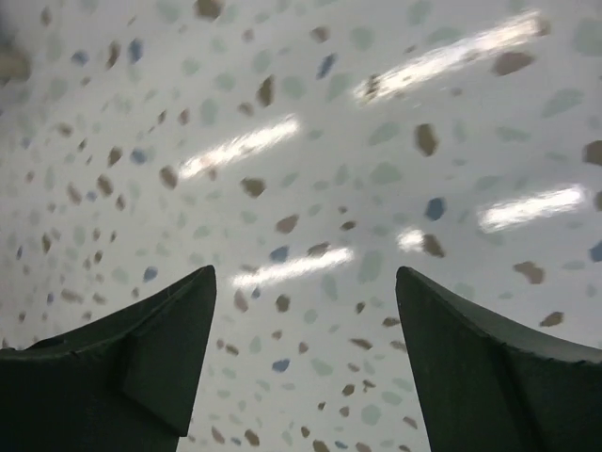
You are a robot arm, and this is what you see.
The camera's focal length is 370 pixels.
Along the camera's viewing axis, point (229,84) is 0.265 m out.
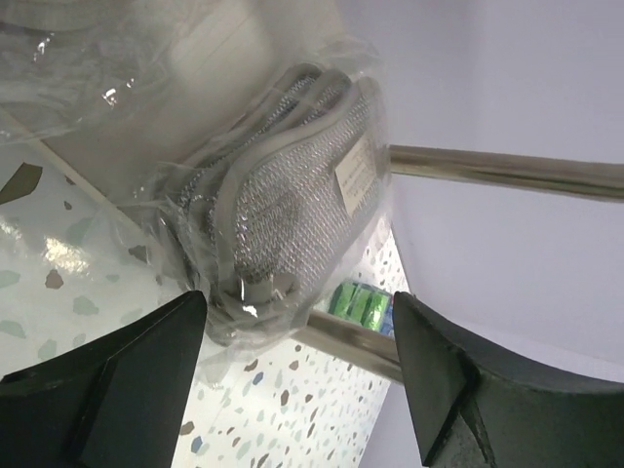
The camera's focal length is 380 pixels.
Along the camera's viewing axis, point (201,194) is 0.150 m out.
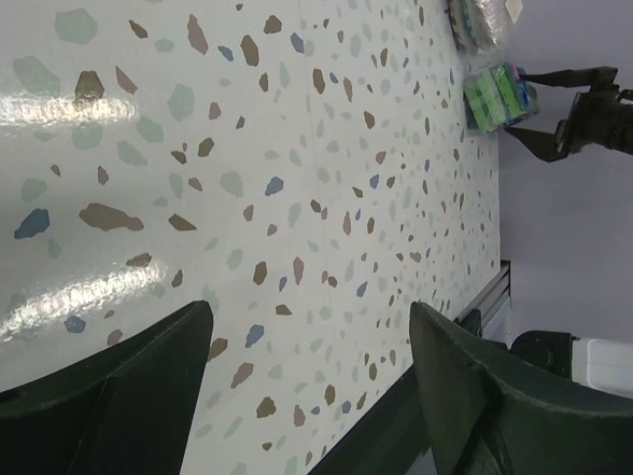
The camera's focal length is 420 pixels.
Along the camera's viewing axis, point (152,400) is 0.099 m out.
